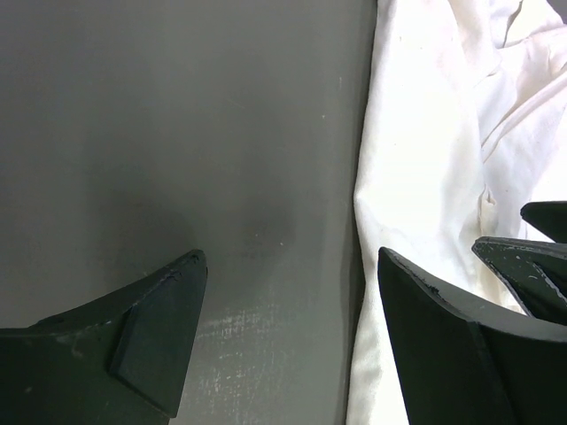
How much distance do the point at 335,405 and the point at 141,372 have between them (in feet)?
0.47

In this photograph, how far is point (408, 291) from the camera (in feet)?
0.35

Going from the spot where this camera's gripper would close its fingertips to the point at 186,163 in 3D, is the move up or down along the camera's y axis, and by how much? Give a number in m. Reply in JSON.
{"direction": "up", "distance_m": 0.041}

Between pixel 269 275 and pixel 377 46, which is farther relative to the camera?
pixel 377 46

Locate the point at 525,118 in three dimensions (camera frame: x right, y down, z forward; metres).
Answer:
(0.181, -0.072, 0.260)

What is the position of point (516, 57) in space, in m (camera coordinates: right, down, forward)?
(0.180, -0.122, 0.269)

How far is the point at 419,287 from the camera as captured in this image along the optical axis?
99mm

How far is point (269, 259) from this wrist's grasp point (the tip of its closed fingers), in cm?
2.5

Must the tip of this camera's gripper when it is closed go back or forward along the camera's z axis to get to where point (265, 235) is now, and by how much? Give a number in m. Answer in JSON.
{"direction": "forward", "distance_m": 0.021}

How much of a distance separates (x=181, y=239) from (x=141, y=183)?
0.093 ft

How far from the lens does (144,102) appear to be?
0.456ft

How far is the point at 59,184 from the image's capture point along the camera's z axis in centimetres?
12.4

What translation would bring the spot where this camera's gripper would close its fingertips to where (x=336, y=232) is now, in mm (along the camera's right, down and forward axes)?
(26, -8, 44)

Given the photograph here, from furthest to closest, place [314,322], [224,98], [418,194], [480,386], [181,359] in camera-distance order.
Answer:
[418,194], [314,322], [224,98], [181,359], [480,386]

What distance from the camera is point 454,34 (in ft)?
0.66

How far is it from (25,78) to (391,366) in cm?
21.2

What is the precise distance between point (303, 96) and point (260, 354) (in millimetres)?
132

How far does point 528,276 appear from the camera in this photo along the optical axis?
193mm

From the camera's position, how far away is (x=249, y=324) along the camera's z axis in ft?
0.55

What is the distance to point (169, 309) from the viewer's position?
0.10 metres

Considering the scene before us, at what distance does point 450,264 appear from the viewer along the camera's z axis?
228 millimetres

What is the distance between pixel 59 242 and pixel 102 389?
0.250ft

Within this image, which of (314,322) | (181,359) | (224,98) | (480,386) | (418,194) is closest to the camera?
(480,386)

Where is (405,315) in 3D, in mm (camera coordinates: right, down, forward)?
(38, 33, 111)

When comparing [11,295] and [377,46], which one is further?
[377,46]

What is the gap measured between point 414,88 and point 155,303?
18.2 cm

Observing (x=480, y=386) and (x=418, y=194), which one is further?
(x=418, y=194)
